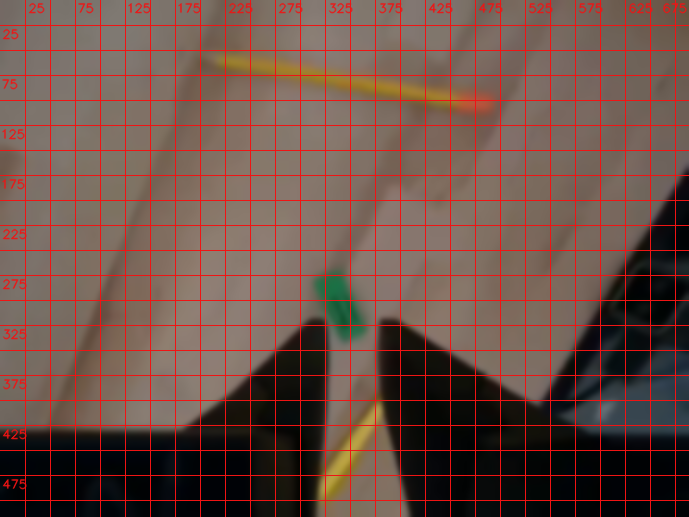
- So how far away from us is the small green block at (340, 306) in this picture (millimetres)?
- Roughly 316 millimetres
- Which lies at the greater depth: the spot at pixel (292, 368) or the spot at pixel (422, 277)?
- The spot at pixel (422, 277)
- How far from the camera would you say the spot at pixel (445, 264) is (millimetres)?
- Roughly 333 millimetres
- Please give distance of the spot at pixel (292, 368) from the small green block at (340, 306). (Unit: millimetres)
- Roughly 240 millimetres
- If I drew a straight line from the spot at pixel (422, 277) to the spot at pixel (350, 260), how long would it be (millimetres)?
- Roughly 55 millimetres
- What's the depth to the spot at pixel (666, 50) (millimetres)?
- Roughly 330 millimetres
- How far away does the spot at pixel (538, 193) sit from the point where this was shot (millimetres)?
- Roughly 336 millimetres
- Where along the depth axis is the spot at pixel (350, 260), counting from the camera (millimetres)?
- Roughly 315 millimetres
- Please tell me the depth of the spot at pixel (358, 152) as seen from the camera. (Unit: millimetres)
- Roughly 297 millimetres
